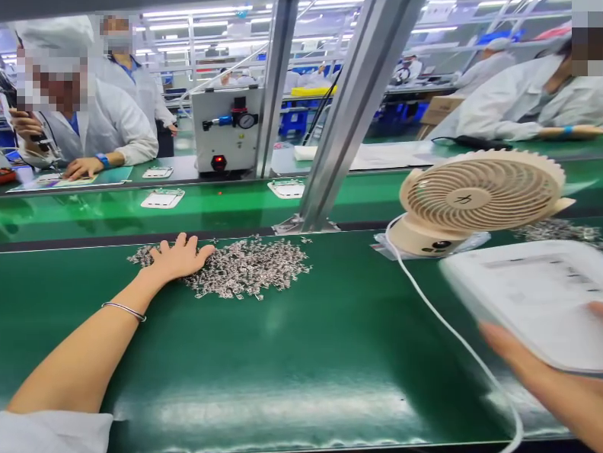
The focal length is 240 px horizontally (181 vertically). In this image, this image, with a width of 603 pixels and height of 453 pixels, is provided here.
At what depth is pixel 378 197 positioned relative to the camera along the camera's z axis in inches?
36.19

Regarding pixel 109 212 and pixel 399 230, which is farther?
pixel 109 212

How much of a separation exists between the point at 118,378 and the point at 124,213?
109.0cm

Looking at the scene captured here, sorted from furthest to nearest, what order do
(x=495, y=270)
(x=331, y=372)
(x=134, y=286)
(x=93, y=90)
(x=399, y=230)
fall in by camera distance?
(x=93, y=90) > (x=399, y=230) > (x=495, y=270) > (x=331, y=372) > (x=134, y=286)

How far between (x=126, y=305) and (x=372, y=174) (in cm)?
83.6

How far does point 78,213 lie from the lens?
2.470 feet

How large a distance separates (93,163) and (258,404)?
3.160 ft

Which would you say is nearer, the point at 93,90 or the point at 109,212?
the point at 93,90

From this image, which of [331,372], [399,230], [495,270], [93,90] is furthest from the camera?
[93,90]

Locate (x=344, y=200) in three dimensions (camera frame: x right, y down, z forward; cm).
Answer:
(11.3, -10.4, 89.0)

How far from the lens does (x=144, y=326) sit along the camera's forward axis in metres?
0.256

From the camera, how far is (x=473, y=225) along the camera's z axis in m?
0.460

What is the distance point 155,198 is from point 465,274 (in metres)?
0.589

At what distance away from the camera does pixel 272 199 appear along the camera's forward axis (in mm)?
835

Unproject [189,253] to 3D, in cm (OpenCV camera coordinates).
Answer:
(-16.3, 5.4, 34.5)

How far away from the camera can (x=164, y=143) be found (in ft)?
7.936

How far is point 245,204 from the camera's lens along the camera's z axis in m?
0.836

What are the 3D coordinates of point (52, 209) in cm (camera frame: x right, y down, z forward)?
(-95.5, -10.8, 69.5)

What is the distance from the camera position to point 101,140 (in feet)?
2.540

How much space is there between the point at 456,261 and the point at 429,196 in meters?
0.166

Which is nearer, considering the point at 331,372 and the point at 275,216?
the point at 331,372

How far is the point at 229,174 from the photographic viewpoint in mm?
758

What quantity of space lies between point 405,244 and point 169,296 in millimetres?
395
